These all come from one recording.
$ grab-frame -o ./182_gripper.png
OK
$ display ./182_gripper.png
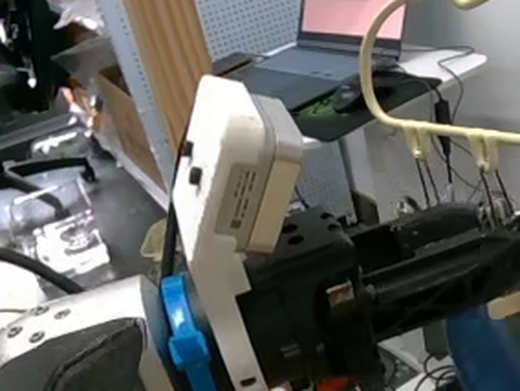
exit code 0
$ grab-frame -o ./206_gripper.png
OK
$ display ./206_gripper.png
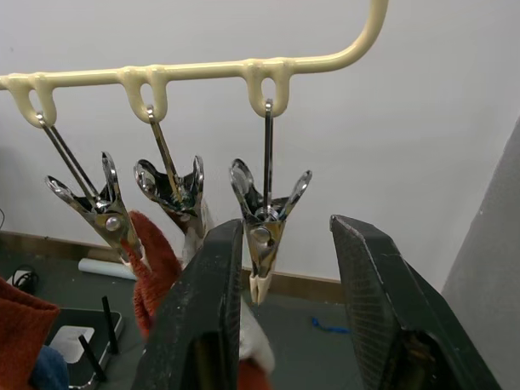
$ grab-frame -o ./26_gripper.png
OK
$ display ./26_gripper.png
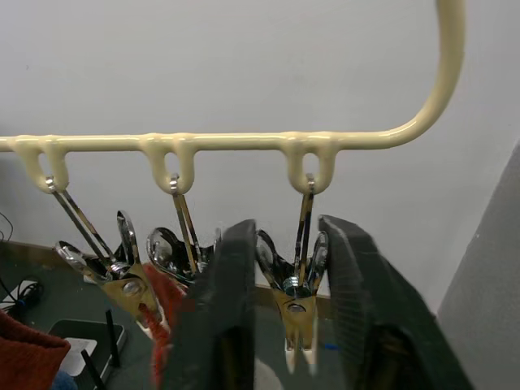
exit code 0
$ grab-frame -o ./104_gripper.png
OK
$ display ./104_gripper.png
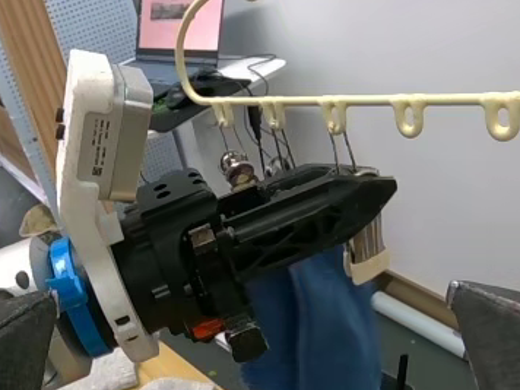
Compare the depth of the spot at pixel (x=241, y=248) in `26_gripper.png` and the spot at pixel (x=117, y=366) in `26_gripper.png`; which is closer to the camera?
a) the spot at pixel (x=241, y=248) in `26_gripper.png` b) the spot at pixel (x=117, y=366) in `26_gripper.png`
a) the spot at pixel (x=241, y=248) in `26_gripper.png`
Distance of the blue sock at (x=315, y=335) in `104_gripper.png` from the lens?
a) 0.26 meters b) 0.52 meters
a) 0.26 meters
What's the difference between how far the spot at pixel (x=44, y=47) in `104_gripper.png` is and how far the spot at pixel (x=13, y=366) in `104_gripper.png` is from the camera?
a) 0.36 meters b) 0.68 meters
a) 0.36 meters
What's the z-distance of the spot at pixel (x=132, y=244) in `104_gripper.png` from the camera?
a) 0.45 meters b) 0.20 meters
b) 0.20 meters
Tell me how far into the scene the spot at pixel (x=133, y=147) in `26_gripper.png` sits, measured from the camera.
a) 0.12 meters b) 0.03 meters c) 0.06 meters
a) 0.12 meters
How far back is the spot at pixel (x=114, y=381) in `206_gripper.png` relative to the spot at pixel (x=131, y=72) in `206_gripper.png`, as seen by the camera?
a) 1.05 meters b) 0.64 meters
b) 0.64 meters
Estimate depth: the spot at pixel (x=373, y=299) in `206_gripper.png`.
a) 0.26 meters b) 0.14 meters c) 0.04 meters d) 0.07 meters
d) 0.07 meters
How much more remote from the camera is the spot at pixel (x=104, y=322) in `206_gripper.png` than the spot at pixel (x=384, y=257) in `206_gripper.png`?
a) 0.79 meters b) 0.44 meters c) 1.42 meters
a) 0.79 meters
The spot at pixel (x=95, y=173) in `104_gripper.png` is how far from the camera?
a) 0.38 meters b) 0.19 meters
b) 0.19 meters
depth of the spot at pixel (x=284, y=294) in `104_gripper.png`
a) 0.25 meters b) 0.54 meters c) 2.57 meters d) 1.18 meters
a) 0.25 meters
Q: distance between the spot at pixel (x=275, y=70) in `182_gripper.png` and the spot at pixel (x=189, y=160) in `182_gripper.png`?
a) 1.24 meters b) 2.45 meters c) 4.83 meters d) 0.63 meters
a) 1.24 meters
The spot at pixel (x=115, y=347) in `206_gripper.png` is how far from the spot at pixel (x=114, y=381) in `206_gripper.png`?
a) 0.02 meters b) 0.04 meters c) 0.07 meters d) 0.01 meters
c) 0.07 meters
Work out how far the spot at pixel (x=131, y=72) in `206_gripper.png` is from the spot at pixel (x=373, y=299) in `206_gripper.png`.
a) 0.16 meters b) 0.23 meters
a) 0.16 meters
